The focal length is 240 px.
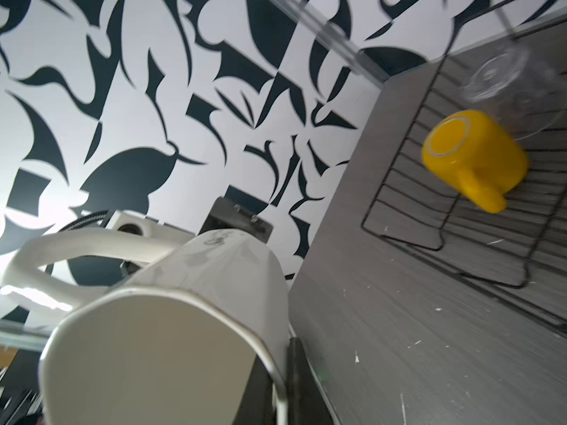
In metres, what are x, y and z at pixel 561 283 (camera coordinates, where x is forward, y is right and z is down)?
(0.258, 0.298, 0.072)

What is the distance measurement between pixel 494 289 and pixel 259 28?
27.39 inches

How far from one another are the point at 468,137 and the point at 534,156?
12.3cm

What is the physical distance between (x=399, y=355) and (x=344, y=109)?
0.608 m

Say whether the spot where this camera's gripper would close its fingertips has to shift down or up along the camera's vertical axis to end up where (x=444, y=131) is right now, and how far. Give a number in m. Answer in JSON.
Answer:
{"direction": "up", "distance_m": 0.146}

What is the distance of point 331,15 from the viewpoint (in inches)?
23.70

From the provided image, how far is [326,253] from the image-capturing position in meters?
0.637

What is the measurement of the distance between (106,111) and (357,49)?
2.146 feet

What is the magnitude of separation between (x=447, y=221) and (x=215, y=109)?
56.5 cm

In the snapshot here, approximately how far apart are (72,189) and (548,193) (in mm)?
867

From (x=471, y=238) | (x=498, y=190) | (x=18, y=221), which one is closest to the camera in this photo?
(x=498, y=190)

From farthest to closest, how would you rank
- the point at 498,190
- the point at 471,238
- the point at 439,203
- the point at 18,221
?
the point at 18,221, the point at 439,203, the point at 471,238, the point at 498,190

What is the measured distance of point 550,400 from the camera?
23.8 centimetres

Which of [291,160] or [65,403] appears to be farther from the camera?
[291,160]

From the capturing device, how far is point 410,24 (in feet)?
1.702

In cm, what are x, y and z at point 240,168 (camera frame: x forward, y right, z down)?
(66.8, -12.3, -11.5)

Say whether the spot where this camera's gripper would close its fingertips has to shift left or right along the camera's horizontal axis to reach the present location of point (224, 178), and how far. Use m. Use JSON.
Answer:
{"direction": "left", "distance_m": 0.166}

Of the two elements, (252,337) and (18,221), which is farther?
(18,221)

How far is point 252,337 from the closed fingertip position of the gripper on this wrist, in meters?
0.030

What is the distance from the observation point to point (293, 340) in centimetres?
9.1

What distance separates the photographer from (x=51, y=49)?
504mm

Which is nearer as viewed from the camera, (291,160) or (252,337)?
(252,337)

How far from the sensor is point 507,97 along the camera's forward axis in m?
0.278

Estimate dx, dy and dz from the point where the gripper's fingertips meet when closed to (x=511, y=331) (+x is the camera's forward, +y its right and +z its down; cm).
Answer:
(18.4, 26.6, 7.8)

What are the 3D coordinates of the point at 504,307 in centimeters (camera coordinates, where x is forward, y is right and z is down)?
(29.1, 26.9, 10.8)

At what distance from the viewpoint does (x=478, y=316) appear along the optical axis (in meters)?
0.310

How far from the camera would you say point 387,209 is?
19.88 inches
